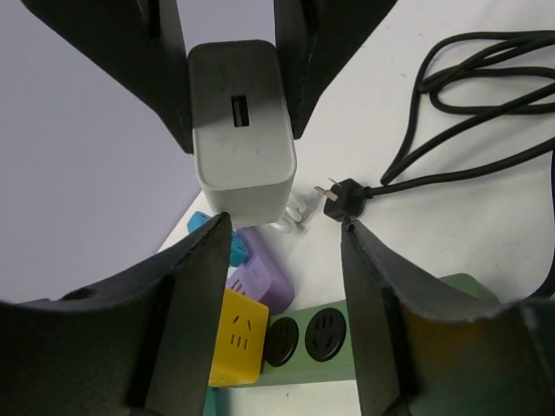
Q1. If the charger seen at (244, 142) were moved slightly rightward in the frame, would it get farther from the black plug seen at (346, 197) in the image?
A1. no

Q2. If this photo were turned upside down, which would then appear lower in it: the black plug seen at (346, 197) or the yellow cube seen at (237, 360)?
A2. the black plug

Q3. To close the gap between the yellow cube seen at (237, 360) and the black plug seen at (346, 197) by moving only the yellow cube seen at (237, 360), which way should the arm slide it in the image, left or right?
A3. right

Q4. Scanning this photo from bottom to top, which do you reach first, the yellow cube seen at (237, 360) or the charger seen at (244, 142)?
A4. the yellow cube

